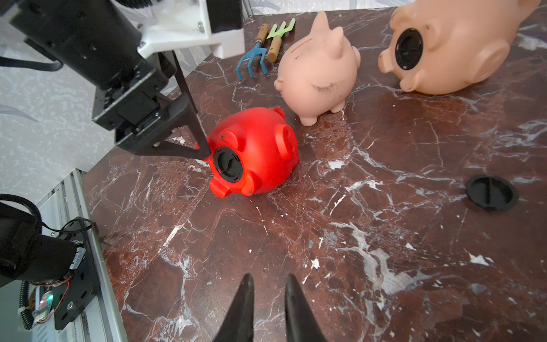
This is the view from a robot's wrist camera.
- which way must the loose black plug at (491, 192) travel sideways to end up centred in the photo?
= left
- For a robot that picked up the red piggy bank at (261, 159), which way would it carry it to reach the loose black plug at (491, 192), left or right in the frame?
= right
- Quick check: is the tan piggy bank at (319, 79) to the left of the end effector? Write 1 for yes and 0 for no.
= 0
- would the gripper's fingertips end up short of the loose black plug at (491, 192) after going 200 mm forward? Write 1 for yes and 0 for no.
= 0
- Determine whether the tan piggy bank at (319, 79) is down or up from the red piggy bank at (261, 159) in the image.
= up
